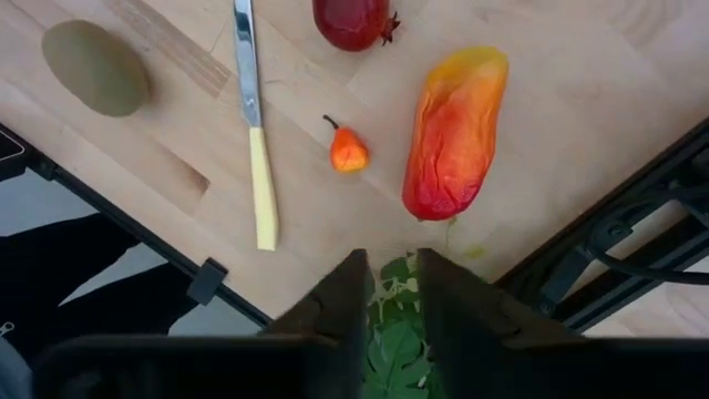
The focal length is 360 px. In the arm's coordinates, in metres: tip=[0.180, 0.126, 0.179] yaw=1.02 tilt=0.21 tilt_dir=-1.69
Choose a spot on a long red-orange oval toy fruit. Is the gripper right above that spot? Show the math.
Long red-orange oval toy fruit: at (451, 154)
Where the gripper would land: (414, 137)
Offset right in the picture ≈ 0.024 m
Offset up in the picture ≈ -0.006 m
Picture right, in the arm's axes = (cos(yaw), sin(yaw)) = (cos(1.02), sin(1.02)) = (0.523, 0.852)
Picture up, in the arm's axes = (-sin(yaw), cos(yaw)) = (-0.852, 0.523)
Move = offset right × picture right + offset up × picture up = 0.024 × (0.523, 0.852) + (-0.006) × (-0.852, 0.523) = (0.018, 0.017) m
Goal = tip + move = (0.180, 0.126) + (0.018, 0.017) = (0.198, 0.143) m
Distance to move = √(0.018² + 0.017²) = 0.025 m
Lined up (within 0.02 m)? 0.025 ≥ 0.02, so no
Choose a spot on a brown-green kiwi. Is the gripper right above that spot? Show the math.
Brown-green kiwi: at (96, 68)
Where the gripper would land: (414, 137)
Offset right in the picture ≈ -0.227 m
Offset up in the picture ≈ 0.040 m
Picture right, in the arm's axes = (cos(yaw), sin(yaw)) = (cos(1.02), sin(1.02)) = (0.523, 0.852)
Picture up, in the arm's axes = (-sin(yaw), cos(yaw)) = (-0.852, 0.523)
Move = offset right × picture right + offset up × picture up = -0.227 × (0.523, 0.852) + 0.040 × (-0.852, 0.523) = (-0.153, -0.172) m
Goal = tip + move = (0.180, 0.126) + (-0.153, -0.172) = (0.027, -0.046) m
Distance to move = √((-0.153)² + (-0.172)²) = 0.230 m
Lined up (within 0.02 m)? 0.230 ≥ 0.02, so no
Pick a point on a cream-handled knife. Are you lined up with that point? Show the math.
Cream-handled knife: at (264, 194)
Where the gripper would land: (414, 137)
Offset right in the picture ≈ -0.124 m
Offset up in the picture ≈ -0.063 m
Picture right, in the arm's axes = (cos(yaw), sin(yaw)) = (cos(1.02), sin(1.02)) = (0.523, 0.852)
Picture up, in the arm's axes = (-sin(yaw), cos(yaw)) = (-0.852, 0.523)
Move = offset right × picture right + offset up × picture up = -0.124 × (0.523, 0.852) + (-0.063) × (-0.852, 0.523) = (-0.011, -0.139) m
Goal = tip + move = (0.180, 0.126) + (-0.011, -0.139) = (0.169, -0.013) m
Distance to move = √((-0.011)² + (-0.139)²) = 0.139 m
Lined up (within 0.02 m)? 0.139 ≥ 0.02, so no
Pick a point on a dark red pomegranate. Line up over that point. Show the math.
Dark red pomegranate: at (352, 21)
Where the gripper would land: (414, 137)
Offset right in the picture ≈ -0.042 m
Offset up in the picture ≈ 0.069 m
Picture right, in the arm's axes = (cos(yaw), sin(yaw)) = (cos(1.02), sin(1.02)) = (0.523, 0.852)
Picture up, in the arm's axes = (-sin(yaw), cos(yaw)) = (-0.852, 0.523)
Move = offset right × picture right + offset up × picture up = -0.042 × (0.523, 0.852) + 0.069 × (-0.852, 0.523) = (-0.081, 0.000) m
Goal = tip + move = (0.180, 0.126) + (-0.081, 0.000) = (0.099, 0.126) m
Distance to move = √((-0.081)² + 0.000²) = 0.081 m
Lined up already (within 0.02 m)? 0.081 ≥ 0.02, so no
